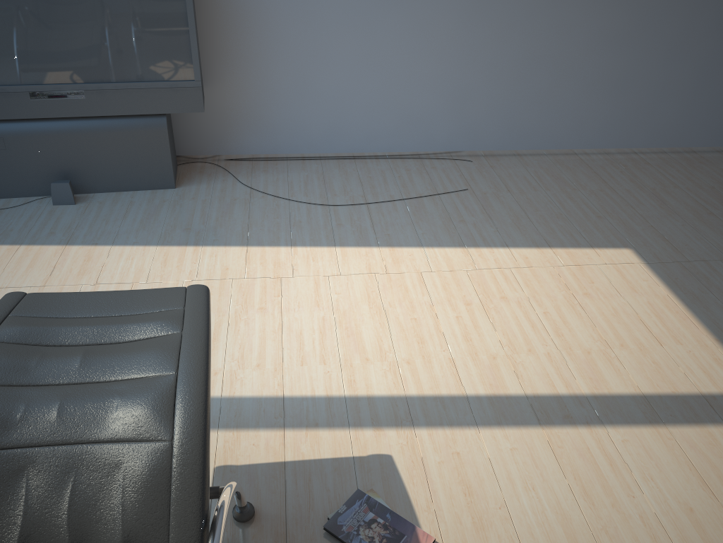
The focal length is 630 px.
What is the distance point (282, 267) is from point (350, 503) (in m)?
1.56

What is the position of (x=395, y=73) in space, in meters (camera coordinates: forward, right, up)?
(4.40, 0.24, 1.39)

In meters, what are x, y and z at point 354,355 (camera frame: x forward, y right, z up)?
(2.78, -0.03, -0.37)

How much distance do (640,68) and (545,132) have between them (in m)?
0.80

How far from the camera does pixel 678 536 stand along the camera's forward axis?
6.77ft

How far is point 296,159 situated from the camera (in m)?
4.63

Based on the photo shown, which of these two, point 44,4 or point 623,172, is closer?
point 44,4

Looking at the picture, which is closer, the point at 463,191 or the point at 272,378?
the point at 272,378

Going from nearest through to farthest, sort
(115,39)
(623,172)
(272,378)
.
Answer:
(272,378) < (115,39) < (623,172)

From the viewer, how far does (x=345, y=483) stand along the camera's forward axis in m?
2.20

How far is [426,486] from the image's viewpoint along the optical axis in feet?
7.23

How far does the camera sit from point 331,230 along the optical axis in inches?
147

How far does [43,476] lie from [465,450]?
4.77ft

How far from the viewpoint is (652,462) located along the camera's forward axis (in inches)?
91.5

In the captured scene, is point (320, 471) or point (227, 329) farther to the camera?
point (227, 329)

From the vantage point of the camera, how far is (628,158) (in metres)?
4.87

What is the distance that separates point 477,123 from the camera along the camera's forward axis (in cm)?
467

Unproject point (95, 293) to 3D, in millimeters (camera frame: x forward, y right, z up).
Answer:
(1951, -828, -67)

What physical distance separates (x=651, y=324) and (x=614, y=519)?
4.05ft

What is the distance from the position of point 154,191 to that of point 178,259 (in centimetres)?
91

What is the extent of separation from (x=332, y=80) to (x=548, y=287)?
2.13 m

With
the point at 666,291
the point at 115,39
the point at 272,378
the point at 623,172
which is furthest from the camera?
the point at 623,172

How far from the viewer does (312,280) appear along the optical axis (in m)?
3.28
